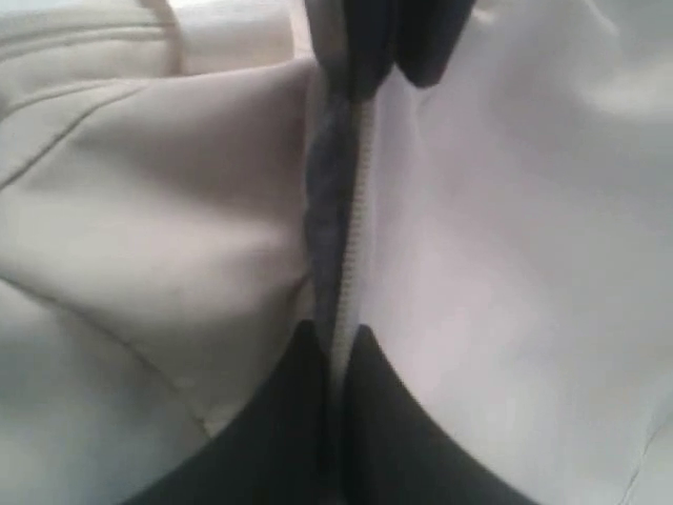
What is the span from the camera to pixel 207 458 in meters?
0.07

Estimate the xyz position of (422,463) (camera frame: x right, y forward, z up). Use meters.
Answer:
(0.011, 0.068, -0.030)

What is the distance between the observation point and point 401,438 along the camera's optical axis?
75 mm

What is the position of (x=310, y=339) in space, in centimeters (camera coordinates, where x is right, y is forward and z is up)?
(-0.5, 10.8, -2.3)

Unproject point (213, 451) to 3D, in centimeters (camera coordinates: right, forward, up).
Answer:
(-1.6, 6.9, -2.9)

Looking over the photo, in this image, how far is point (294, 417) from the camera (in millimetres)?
80

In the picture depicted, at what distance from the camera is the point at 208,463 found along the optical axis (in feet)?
0.22

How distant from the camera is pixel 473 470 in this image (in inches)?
2.65

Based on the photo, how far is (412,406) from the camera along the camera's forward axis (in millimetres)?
85

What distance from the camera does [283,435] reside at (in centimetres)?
7.4

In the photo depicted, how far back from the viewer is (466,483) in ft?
0.21

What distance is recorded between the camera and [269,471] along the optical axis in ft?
0.21
